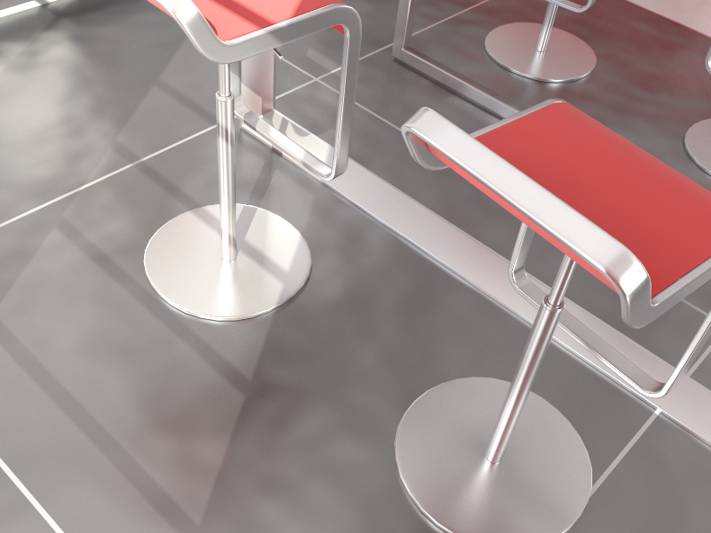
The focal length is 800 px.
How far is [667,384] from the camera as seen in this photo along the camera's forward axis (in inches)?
56.2

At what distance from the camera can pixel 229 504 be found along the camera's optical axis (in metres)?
1.56

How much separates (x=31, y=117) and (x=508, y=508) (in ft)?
5.82

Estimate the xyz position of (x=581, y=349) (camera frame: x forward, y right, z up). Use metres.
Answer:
(1.92, 0.55, -0.20)

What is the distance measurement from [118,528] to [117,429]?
0.74 feet

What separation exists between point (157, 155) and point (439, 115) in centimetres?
145

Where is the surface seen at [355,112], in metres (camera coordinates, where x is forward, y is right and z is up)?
(2.58, 0.00, 0.50)

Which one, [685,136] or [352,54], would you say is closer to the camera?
[352,54]

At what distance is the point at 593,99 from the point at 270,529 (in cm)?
194

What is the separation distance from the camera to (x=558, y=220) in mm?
940

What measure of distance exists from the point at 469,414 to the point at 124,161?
4.04 ft

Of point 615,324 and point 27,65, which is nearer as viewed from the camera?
point 615,324

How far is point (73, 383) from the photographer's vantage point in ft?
5.67

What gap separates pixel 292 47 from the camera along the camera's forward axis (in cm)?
284

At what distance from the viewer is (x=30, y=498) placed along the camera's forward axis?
5.02 ft

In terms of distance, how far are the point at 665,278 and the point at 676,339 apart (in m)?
1.04

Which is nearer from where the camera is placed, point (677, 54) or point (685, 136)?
point (685, 136)

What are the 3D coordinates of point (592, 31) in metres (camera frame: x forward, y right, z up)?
(3.15, 0.93, 0.92)

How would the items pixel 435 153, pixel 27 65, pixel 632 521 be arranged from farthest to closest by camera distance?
pixel 27 65 → pixel 632 521 → pixel 435 153

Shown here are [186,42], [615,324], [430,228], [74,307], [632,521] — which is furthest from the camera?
[186,42]

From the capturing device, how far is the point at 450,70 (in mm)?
2778

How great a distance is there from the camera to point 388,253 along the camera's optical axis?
6.95ft

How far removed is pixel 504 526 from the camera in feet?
5.13
